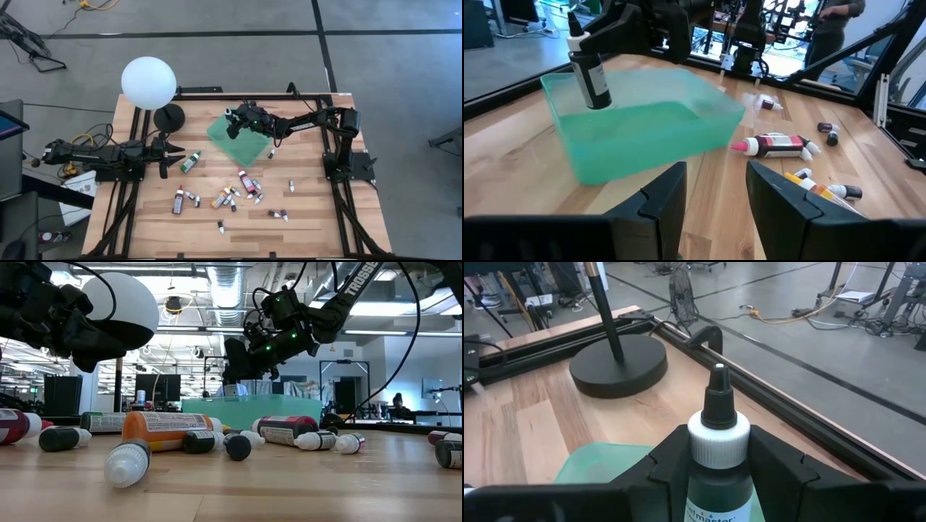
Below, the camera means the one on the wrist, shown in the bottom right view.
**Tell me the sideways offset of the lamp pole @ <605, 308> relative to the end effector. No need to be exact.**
Left 5 in.

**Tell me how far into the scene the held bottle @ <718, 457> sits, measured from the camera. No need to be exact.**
4 in.

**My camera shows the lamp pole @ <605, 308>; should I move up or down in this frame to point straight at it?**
Up.

